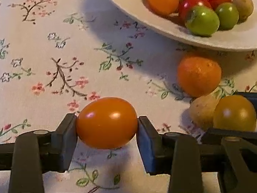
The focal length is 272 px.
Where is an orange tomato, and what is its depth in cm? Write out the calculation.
Location: (106, 122)
Opposite edges: (107, 97), (107, 149)
Size in the image = 149 - 97 = 52 px
True size ≈ 2.9 cm
Depth = focal length × true size / size in the image = 272 × 2.9 / 52 = 15.2 cm
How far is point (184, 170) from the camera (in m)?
0.07
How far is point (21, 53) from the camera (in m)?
0.24
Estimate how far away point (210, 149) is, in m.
0.09
